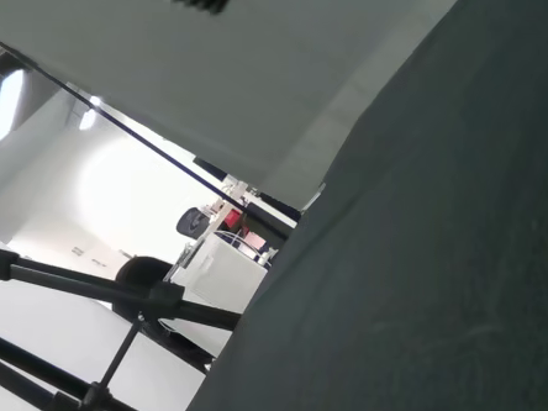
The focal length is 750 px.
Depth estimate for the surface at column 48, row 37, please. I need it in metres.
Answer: 2.097m.
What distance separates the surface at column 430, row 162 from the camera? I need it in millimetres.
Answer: 419mm.
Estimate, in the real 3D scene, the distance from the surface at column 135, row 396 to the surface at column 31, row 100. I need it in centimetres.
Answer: 532.5cm.
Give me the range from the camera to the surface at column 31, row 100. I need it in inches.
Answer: 283.2in.
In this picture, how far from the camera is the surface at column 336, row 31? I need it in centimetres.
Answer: 177.4cm.
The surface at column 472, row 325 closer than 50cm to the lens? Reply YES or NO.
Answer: YES.
